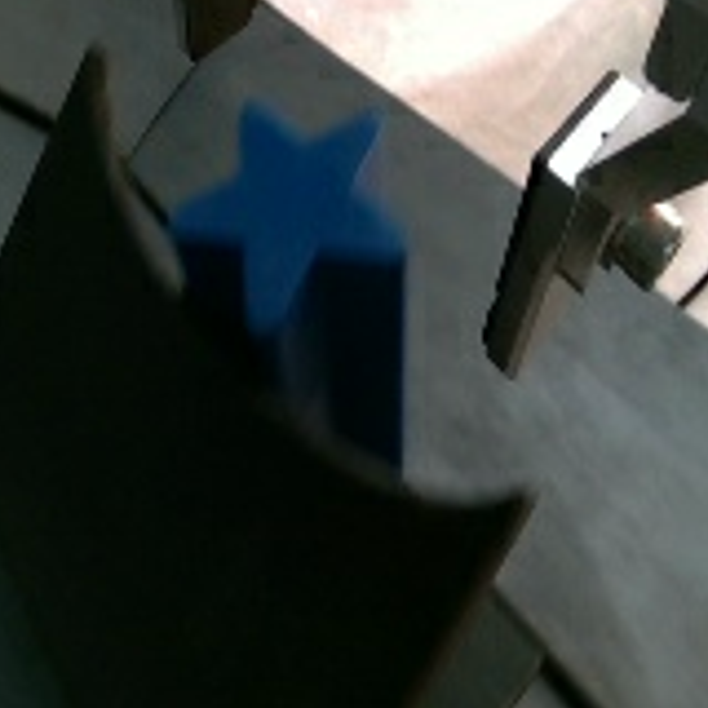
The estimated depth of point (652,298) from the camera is 43 centimeters.
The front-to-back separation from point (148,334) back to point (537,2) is 45 centimeters.
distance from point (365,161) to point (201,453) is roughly 5 centimeters
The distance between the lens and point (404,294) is 12 centimeters.
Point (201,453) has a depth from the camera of 12 centimeters.
